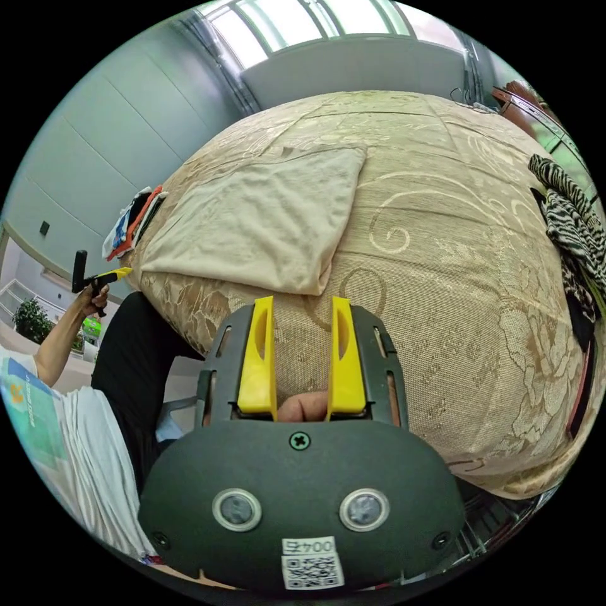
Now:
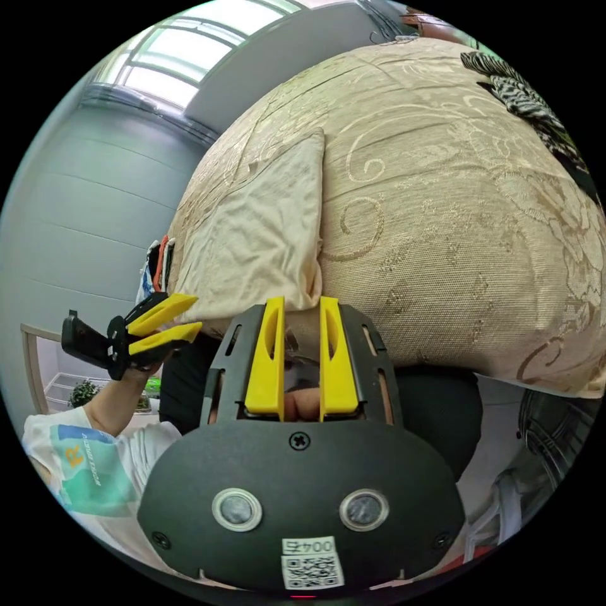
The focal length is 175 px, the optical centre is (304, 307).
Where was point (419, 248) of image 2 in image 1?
[404, 355]
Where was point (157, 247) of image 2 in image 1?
[147, 195]
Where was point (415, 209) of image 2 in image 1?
[417, 312]
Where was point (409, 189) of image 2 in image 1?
[422, 286]
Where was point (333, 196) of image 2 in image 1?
[345, 249]
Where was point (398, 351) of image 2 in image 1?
hidden
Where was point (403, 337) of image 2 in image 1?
hidden
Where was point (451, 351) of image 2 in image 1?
hidden
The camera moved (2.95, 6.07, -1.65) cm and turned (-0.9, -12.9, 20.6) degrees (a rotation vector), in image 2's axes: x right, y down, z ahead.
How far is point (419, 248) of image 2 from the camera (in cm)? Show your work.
Same point in image 1: (404, 355)
Lens distortion: too large to triangulate
Depth by eye ≈ 14.7 cm
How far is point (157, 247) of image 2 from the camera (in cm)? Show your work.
Same point in image 1: (147, 195)
Lens distortion: too large to triangulate
Depth by eye ≈ 87.9 cm
